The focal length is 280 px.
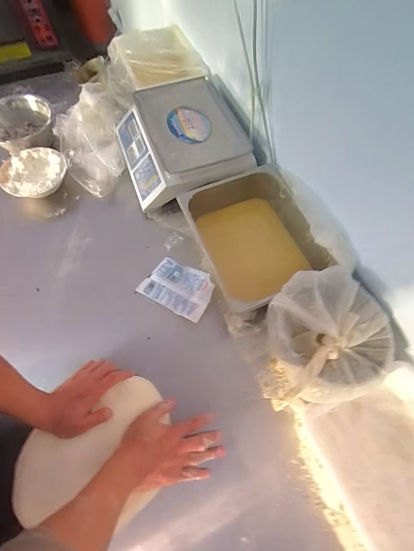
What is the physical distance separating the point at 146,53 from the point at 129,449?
1112mm

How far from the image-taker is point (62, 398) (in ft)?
1.649

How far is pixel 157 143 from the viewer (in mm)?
731

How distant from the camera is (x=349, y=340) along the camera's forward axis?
0.484 meters

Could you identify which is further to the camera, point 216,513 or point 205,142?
point 205,142

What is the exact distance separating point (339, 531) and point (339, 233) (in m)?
0.527

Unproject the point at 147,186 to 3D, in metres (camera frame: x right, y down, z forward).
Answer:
(-0.159, -0.236, 0.741)

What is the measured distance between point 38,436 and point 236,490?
0.366m

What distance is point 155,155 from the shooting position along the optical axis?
2.363 ft

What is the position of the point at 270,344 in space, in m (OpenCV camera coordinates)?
(0.139, 0.151, 0.610)

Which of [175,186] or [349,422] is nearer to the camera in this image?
[349,422]

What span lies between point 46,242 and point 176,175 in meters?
0.394

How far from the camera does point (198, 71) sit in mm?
845

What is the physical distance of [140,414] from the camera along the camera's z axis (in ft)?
1.684

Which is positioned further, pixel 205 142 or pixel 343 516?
pixel 205 142

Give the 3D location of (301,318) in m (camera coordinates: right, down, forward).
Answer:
(0.169, 0.077, 0.496)

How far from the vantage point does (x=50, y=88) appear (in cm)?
102.6

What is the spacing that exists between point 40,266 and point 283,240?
2.123 feet

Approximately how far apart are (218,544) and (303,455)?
20.6 cm

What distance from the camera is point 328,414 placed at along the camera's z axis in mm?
511

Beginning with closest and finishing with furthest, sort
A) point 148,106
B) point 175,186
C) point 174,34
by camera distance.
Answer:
point 175,186 → point 148,106 → point 174,34

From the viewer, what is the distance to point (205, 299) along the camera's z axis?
0.620 m

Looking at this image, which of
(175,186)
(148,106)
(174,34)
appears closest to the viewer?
(175,186)
